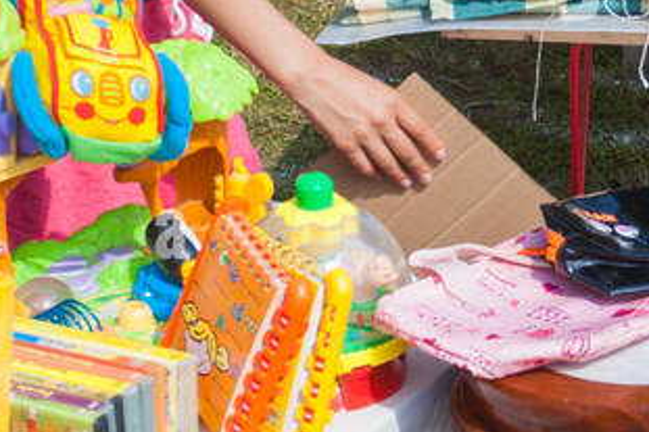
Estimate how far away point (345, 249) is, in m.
2.340
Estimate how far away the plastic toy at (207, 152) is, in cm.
225.7
